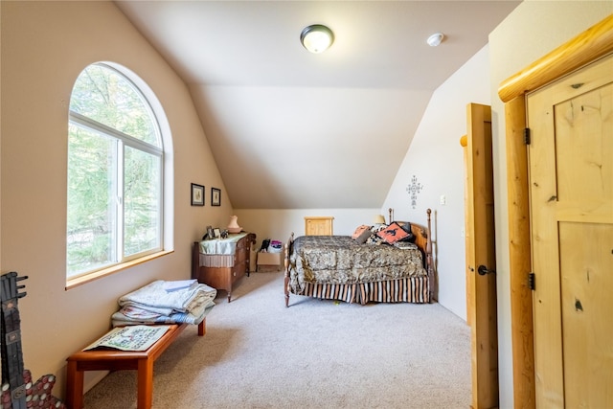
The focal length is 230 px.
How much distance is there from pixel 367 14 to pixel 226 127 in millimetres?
2381

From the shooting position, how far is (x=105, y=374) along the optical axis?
1.66 meters

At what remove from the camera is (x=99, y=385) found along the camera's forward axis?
158 centimetres

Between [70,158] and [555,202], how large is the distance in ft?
8.93

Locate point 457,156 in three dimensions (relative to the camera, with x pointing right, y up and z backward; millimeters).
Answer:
(1683, 534, -2523)

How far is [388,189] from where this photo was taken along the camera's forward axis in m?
4.54

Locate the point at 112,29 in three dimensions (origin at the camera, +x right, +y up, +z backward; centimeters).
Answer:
(-150, 135, -175)

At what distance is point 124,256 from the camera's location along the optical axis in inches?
78.4

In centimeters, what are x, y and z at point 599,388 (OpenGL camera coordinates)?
(108, -68, -83)

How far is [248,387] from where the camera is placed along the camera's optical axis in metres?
1.56

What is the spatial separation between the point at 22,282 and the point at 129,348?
2.17 feet

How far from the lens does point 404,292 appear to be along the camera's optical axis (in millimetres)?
2914

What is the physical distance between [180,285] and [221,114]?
2350mm

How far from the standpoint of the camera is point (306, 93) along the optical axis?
298cm

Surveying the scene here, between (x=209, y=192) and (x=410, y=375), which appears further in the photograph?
(x=209, y=192)

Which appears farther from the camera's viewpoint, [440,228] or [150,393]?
[440,228]

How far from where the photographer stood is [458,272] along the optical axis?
2562mm

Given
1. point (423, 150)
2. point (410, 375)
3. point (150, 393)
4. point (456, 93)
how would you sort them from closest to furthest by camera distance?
point (150, 393), point (410, 375), point (456, 93), point (423, 150)

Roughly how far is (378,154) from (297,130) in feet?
4.79

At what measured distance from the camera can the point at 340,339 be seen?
7.02 ft

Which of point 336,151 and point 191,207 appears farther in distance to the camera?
point 336,151

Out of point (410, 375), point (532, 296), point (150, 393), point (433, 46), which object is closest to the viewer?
point (532, 296)

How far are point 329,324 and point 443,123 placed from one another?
2.75m
